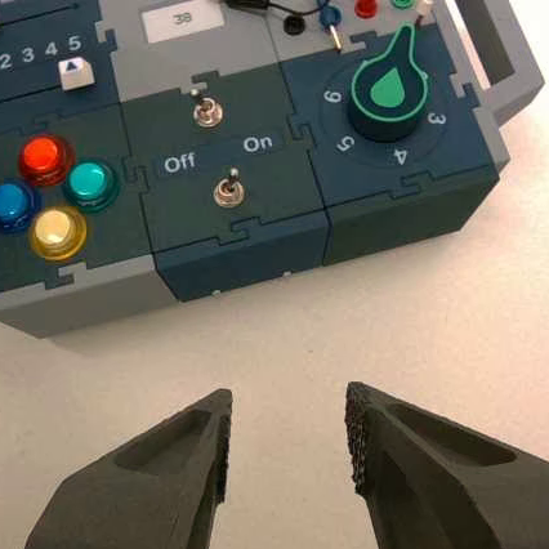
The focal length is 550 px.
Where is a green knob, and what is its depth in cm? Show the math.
Location: (388, 93)
Edge pixels: (353, 77), (427, 87)
Span in pixels = √((427 − 353)² + (87 − 77)²) = 75 px
Actual span ≈ 4.1 cm
Depth = focal length × actual span / span in pixels = 550 × 4.1 / 75 = 30.1 cm
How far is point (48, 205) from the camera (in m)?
0.317
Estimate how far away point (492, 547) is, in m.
0.071
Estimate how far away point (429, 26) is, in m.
0.330
